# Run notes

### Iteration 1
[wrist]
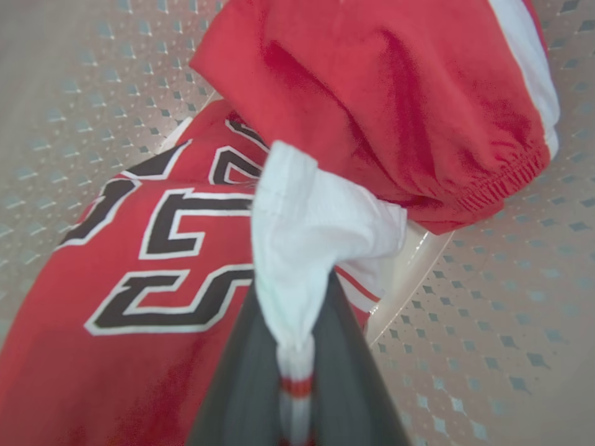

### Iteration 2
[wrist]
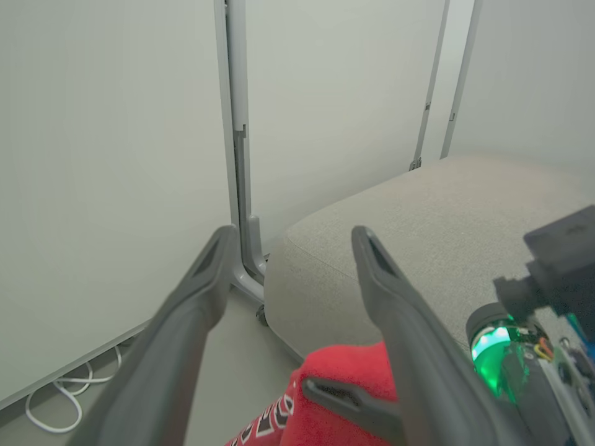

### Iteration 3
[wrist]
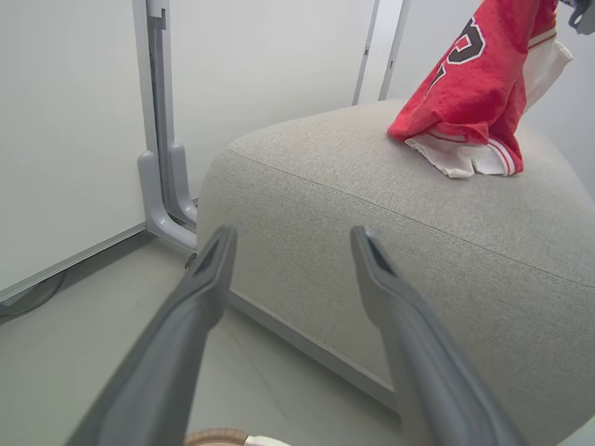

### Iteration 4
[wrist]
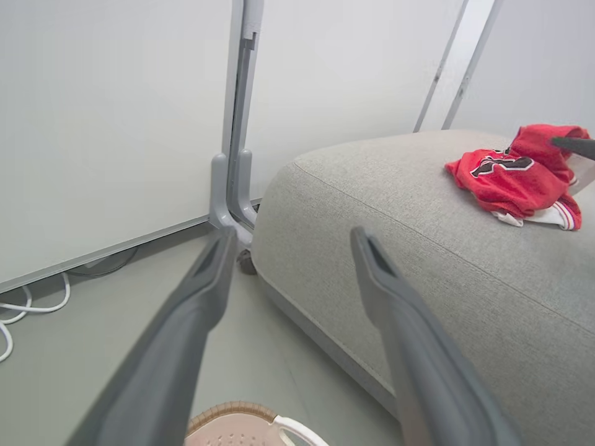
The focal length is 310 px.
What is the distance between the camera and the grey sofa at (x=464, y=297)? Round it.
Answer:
33 cm
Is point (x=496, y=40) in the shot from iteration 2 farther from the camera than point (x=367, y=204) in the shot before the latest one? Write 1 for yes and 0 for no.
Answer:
1
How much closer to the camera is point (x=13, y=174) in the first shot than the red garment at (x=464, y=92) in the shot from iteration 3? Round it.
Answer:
24 cm
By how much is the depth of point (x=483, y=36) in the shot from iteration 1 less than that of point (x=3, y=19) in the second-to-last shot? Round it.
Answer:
26 cm
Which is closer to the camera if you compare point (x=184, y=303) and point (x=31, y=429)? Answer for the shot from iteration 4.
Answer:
Point (x=184, y=303)
